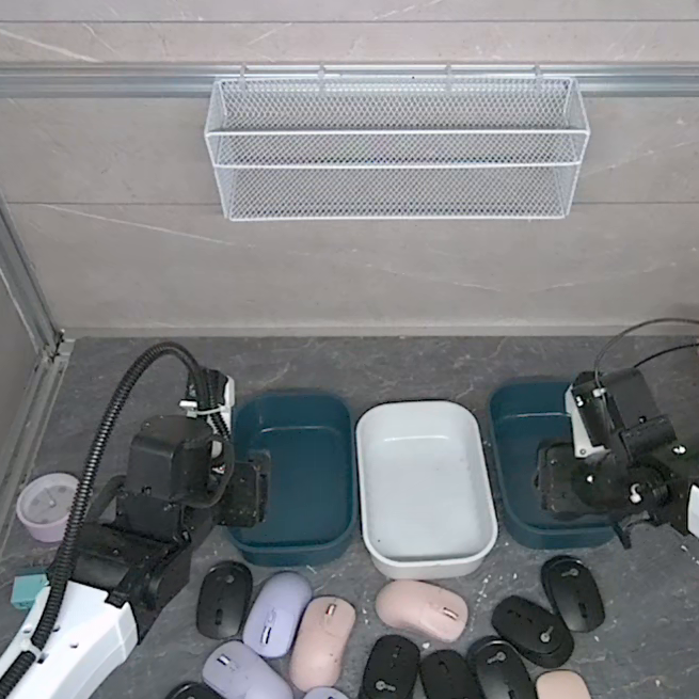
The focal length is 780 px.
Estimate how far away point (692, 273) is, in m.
1.20
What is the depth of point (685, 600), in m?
0.95
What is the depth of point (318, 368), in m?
1.20
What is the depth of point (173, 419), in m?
0.62
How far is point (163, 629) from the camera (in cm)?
92.1
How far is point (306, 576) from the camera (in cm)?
96.6
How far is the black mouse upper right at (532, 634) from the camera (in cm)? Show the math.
True size ≈ 10.0 cm
Endpoints: (492, 612), (571, 656)
Apparent size = √((571 - 492)² + (656 - 612)²) = 90 px
Distance from the camera = focal length · true size / apparent size = 780 · 10.0 / 90 = 86.7 cm
